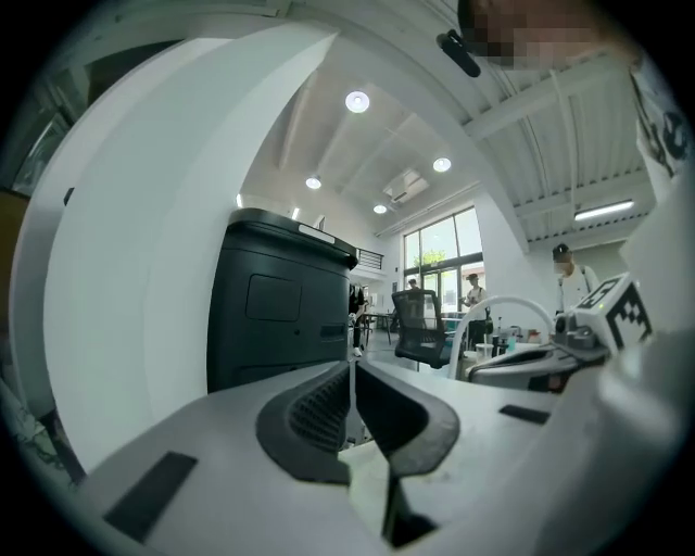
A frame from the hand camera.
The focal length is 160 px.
Operator: hey which is further back, pixel <314, 254> or pixel <274, 134>
Robot: Pixel <274, 134>.
Operator: Find the depth of pixel <489, 217>. Round it.
Robot: Roughly 3.6 m.
Operator: Estimate how far from the lens pixel <472, 158> is. Round it.
Robot: Roughly 1.2 m.
Operator: I'd like the distance from the camera to pixel <364, 250>. Round it.
Robot: Roughly 6.8 m.
Operator: please estimate depth for pixel <446, 247>
Round it.
Robot: Roughly 5.0 m.
